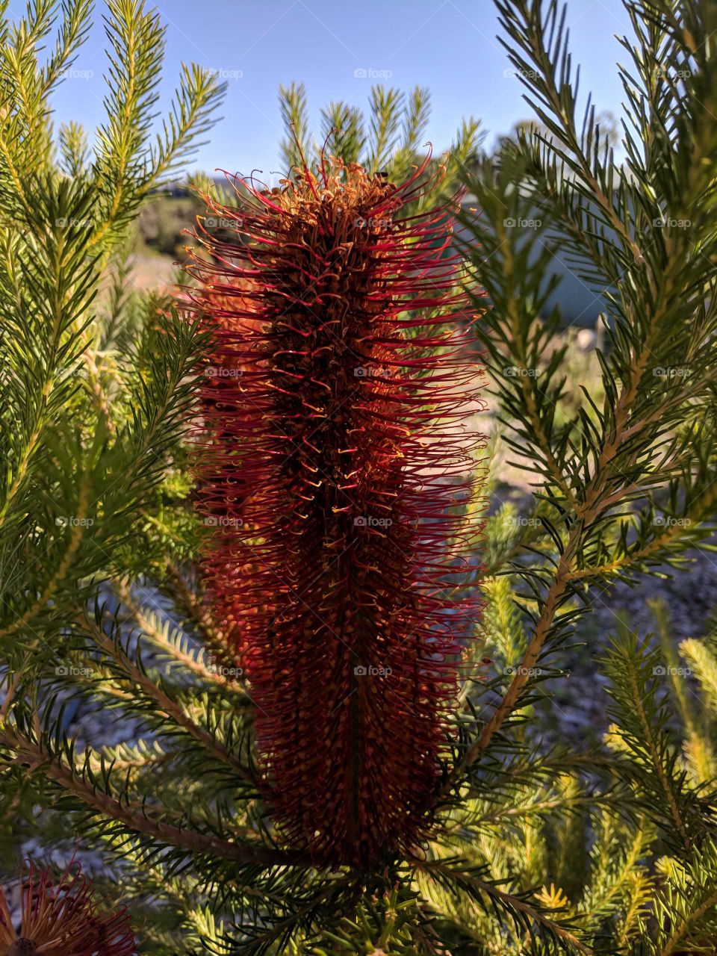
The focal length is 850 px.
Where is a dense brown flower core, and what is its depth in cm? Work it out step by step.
Position in the image: (340, 495)
Endpoints: (330, 166), (354, 863)
Apparent size = sqrt((354 - 330)^2 + (863 - 166)^2) = 697 px
Actual size ≈ 16.5 cm
Distance from the camera = focal length * actual size / apparent size = 850 * 16.5 / 697 = 20.1 cm
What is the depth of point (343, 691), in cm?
19.7
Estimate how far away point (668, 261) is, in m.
0.128
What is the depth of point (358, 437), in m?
0.191
